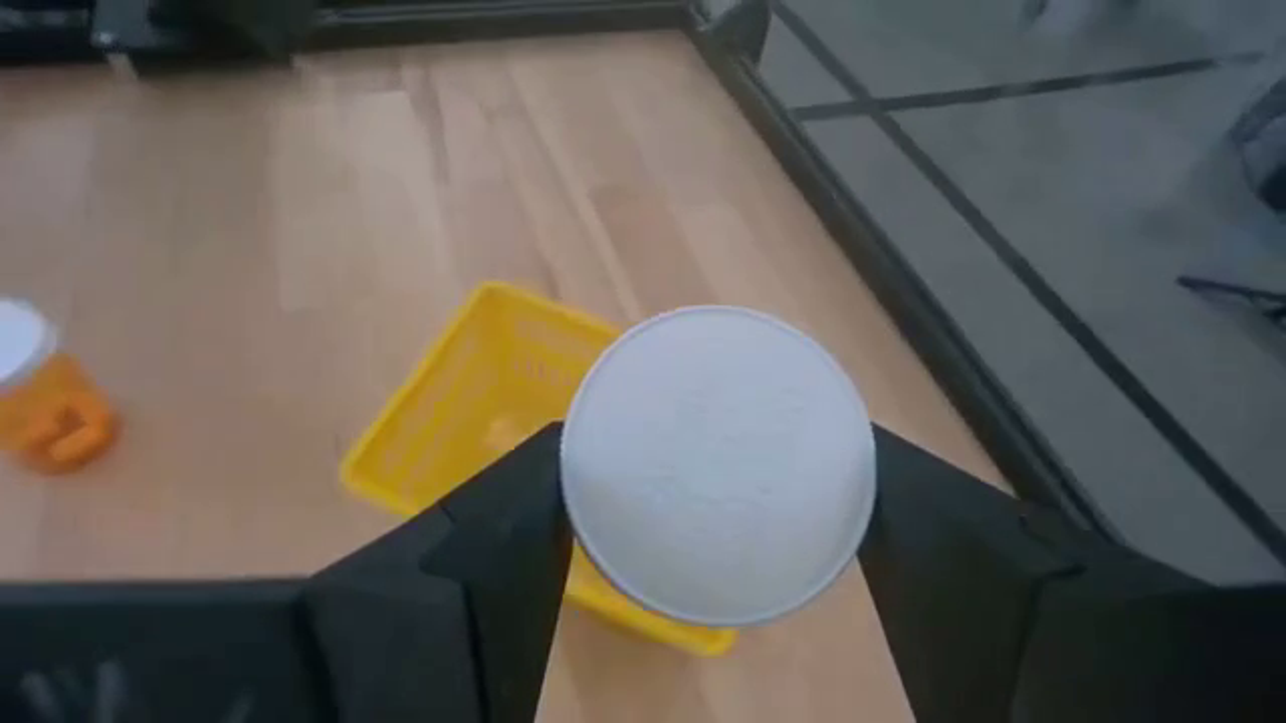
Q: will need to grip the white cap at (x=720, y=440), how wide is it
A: 4.4 centimeters.
